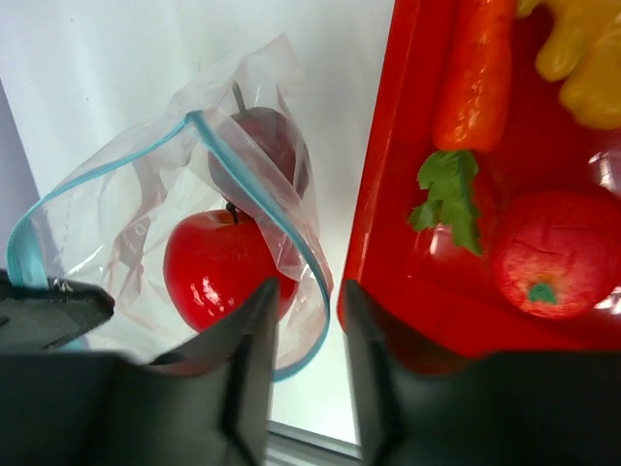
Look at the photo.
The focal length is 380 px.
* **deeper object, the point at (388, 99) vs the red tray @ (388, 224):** The red tray @ (388, 224).
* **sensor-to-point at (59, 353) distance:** 3.5cm.
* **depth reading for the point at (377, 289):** 25.7cm.
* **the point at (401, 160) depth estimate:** 21.2cm.
